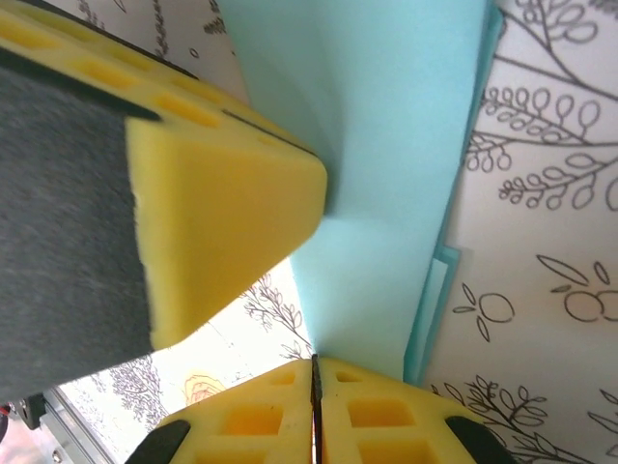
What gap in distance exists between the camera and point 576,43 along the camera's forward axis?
0.163 ft

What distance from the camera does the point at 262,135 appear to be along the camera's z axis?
0.064m

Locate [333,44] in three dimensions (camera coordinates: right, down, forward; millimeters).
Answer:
(4, -33, 67)

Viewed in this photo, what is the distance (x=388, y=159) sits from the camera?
6.8cm

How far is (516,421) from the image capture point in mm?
70

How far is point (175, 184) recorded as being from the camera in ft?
0.148

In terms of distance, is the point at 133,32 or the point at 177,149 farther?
the point at 133,32

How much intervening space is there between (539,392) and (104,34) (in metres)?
0.108

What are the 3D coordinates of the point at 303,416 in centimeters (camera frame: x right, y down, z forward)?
(-0.1, 3.1, 6.4)

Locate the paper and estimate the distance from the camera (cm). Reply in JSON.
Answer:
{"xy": [386, 174], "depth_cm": 6.9}

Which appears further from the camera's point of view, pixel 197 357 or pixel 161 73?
pixel 197 357

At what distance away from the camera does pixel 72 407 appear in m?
0.242

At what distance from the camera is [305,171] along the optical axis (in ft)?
0.216

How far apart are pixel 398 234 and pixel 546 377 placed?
0.035 m

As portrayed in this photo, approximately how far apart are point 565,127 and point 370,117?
0.030 m

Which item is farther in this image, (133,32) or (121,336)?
(133,32)

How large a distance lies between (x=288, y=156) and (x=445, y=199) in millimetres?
28

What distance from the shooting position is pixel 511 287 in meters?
0.064
